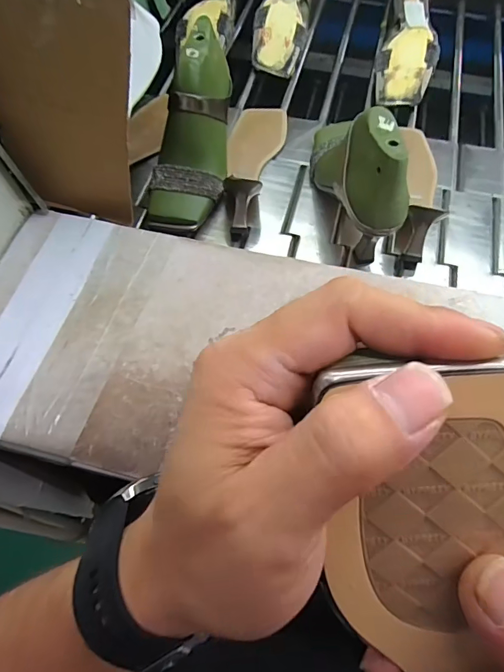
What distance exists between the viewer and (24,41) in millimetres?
353

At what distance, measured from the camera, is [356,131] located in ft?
1.46

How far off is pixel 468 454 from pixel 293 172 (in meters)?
0.52

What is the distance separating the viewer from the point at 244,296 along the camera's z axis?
16.08 inches

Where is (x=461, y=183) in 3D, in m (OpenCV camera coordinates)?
(0.283, -0.205, 0.561)

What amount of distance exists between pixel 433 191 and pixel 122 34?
401 mm

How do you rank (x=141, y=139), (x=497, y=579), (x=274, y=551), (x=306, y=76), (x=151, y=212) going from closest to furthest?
(x=274, y=551) < (x=497, y=579) < (x=151, y=212) < (x=141, y=139) < (x=306, y=76)

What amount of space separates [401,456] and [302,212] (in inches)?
18.86

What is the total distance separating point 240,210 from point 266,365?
410mm

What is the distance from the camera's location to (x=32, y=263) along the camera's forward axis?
0.43 metres

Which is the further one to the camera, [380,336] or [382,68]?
[382,68]

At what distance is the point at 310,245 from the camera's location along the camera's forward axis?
512mm

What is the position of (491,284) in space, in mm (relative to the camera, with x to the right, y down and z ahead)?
(279, -59, 485)

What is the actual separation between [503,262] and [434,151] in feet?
0.65

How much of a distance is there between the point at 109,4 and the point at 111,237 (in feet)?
0.66

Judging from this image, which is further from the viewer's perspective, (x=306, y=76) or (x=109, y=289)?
(x=306, y=76)

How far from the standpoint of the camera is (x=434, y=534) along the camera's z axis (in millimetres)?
132

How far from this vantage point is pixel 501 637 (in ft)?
0.41

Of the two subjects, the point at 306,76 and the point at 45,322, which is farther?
the point at 306,76

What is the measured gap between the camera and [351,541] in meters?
0.13

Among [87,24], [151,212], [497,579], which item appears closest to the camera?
[497,579]

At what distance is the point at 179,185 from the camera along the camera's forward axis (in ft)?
1.66

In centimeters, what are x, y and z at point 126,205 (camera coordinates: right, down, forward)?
(-14.0, -14.5, 46.2)
